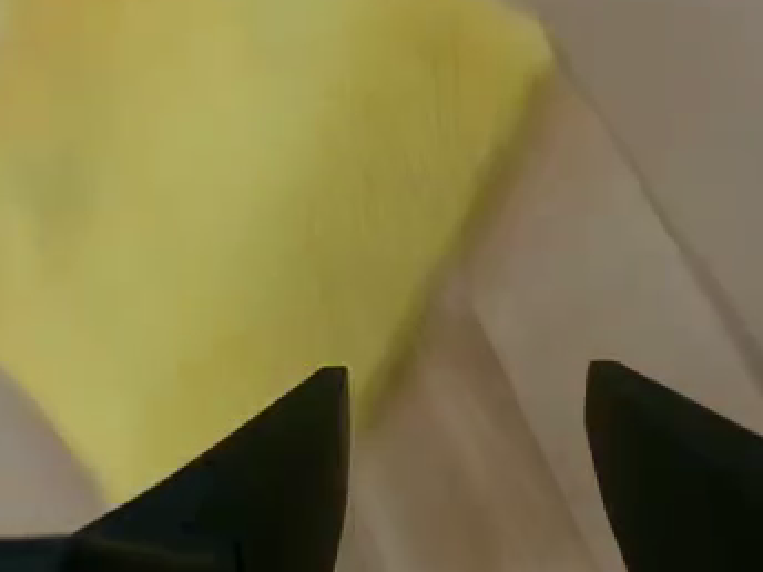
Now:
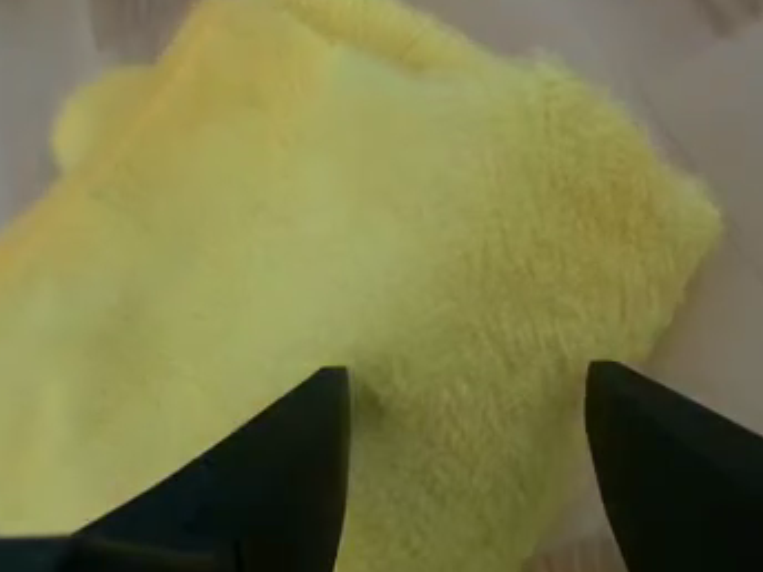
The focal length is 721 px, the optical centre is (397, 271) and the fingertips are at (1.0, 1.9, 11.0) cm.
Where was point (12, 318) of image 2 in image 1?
out of view
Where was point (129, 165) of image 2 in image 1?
[56, 36]
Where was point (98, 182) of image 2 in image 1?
[29, 54]
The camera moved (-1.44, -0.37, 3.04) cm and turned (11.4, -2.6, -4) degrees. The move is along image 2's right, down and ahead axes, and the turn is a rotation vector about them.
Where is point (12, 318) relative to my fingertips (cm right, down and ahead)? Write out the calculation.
Match in image 1: out of view, so can't triangulate
Depth: about 16.9 cm
Right of the camera = (x - centre x) * depth / focal length = (12 - 397) * 16.9 / 721 = -9.0 cm
Down from the camera = (y - centre y) * depth / focal length = (318 - 271) * 16.9 / 721 = 1.1 cm
Offset = (right, down, depth) - fingertips = (-9.0, 1.1, 16.9) - (1.0, 1.9, 11.0) = (-10.0, -0.8, 5.9) cm
Would closing now pinch that exact spot? no
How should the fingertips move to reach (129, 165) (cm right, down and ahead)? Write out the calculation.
Match in image 1: (56, 36)
Lens distortion: small
Without the rotation = (56, 36) rotated by (-11.4, 2.6, 4) degrees = (121, 169)
Disparity in x = 121 - 129 = -8 px, too small to triangulate
Depth: about 17.3 cm
Right of the camera = (x - centre x) * depth / focal length = (129 - 397) * 17.3 / 721 = -6.4 cm
Down from the camera = (y - centre y) * depth / focal length = (165 - 271) * 17.3 / 721 = -2.5 cm
Offset = (right, down, depth) - fingertips = (-6.4, -2.5, 17.3) - (1.0, 1.9, 11.0) = (-7.4, -4.4, 6.3) cm
Would closing now pinch that exact spot? no
